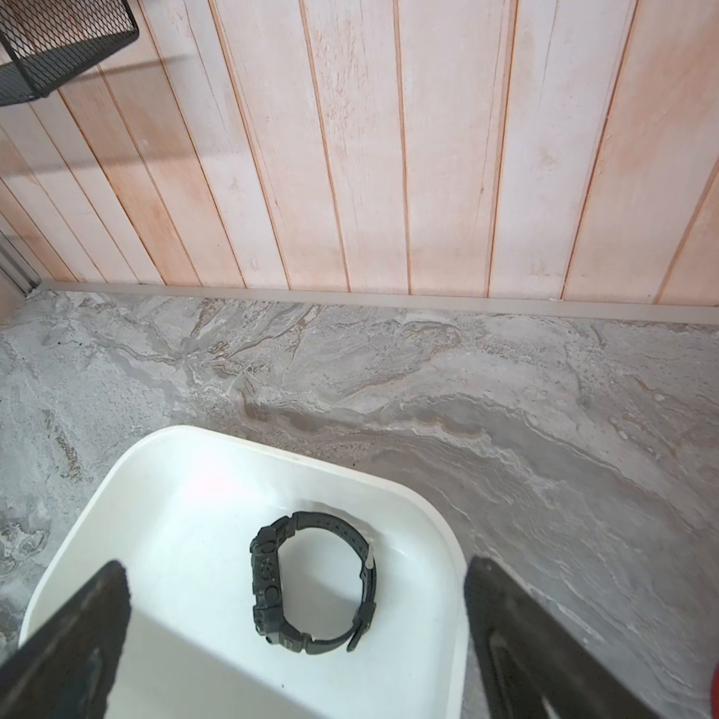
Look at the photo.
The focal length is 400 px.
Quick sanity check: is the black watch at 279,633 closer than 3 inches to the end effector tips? no
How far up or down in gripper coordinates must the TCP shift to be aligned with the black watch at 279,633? down: 5.7 inches
